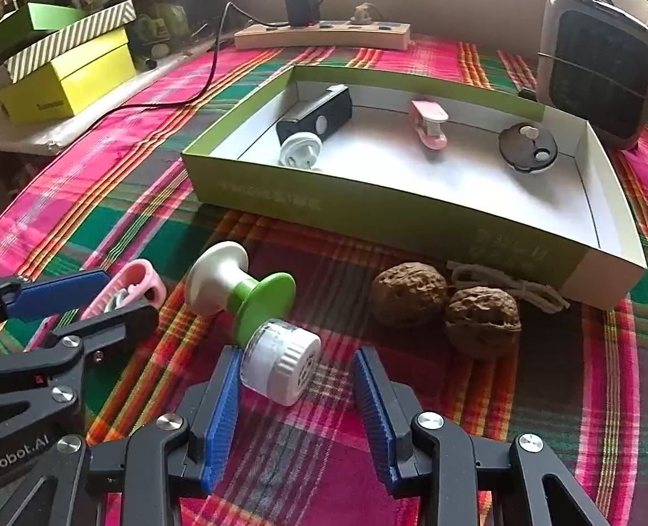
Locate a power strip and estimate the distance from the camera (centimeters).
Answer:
(321, 36), 40.0 centimeters

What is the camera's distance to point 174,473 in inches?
2.36

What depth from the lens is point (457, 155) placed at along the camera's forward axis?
0.21 metres

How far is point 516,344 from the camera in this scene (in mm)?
128

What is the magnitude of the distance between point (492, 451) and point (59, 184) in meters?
0.35

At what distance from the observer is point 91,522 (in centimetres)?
4.6

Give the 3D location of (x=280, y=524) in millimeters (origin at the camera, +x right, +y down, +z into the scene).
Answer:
(-13, 87, 91)

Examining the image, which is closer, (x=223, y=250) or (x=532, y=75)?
(x=223, y=250)

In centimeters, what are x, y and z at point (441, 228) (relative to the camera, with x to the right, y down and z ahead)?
(5.0, -1.5, 14.0)

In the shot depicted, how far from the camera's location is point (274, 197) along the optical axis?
16.7 centimetres

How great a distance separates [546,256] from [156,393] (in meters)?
0.17

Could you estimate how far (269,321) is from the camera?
0.395 ft

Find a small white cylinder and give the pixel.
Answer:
(282, 361)

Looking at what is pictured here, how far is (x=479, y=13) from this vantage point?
415mm

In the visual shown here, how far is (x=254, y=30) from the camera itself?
432 mm

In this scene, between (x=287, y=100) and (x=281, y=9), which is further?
(x=281, y=9)

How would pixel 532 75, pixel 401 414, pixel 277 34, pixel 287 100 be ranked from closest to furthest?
pixel 401 414
pixel 287 100
pixel 532 75
pixel 277 34

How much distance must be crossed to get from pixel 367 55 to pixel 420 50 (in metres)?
0.08

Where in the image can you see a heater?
(596,67)

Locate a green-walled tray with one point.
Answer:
[411, 221]

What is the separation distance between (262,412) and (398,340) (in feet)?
0.20
